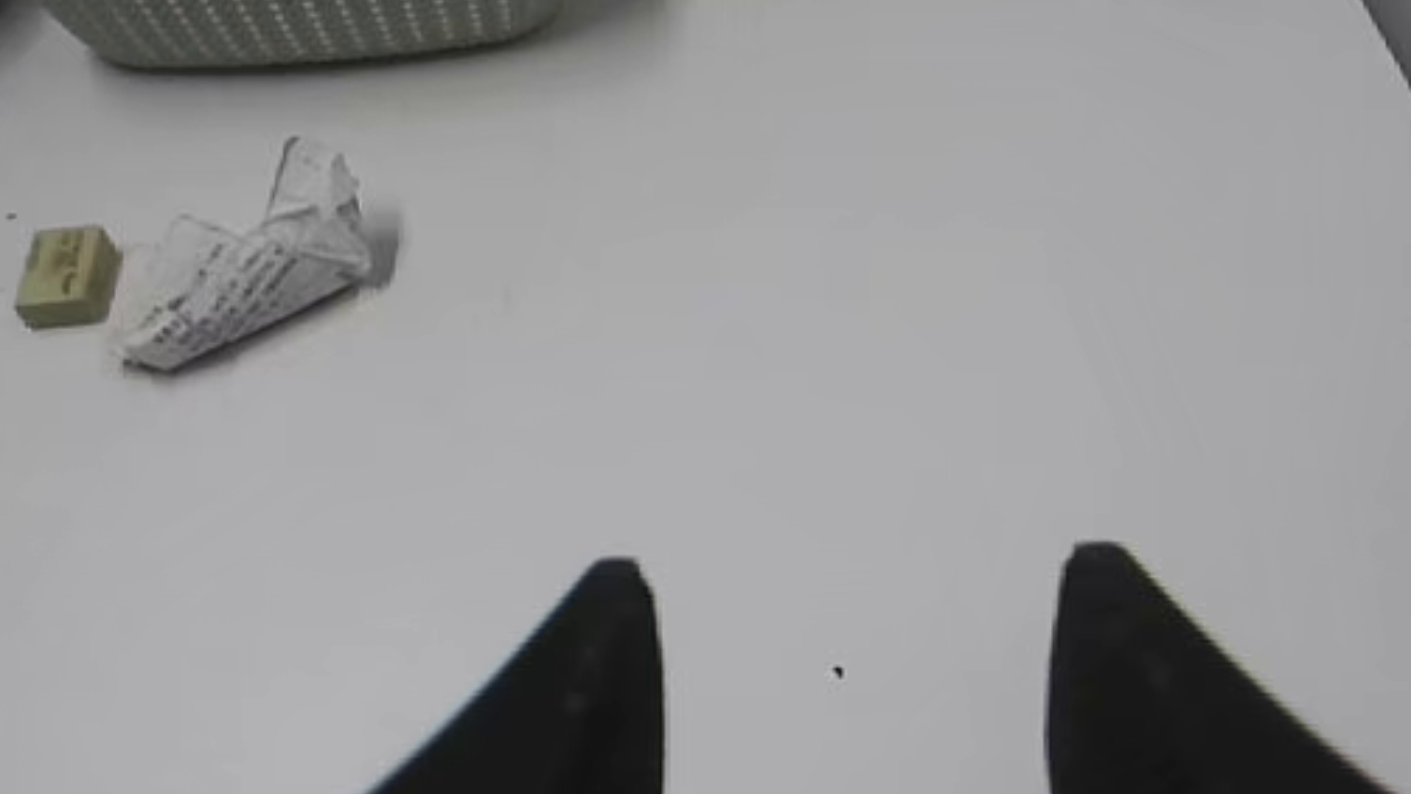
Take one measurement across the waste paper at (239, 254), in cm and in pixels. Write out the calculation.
Physical size: about 7.5 cm
Edges: (126, 311), (357, 195)
Size in the image = sqrt((357 - 126)^2 + (311 - 195)^2) = 258 px
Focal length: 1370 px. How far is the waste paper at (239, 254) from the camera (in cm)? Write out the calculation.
Depth = focal length * physical size / size in the image = 1370 * 7.5 / 258 = 39.8 cm
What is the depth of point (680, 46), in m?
0.50
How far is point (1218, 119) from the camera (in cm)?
47.9
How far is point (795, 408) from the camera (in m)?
0.41
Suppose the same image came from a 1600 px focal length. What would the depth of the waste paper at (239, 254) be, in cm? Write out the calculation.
Depth = focal length * physical size / size in the image = 1600 * 7.5 / 258 = 46.5 cm
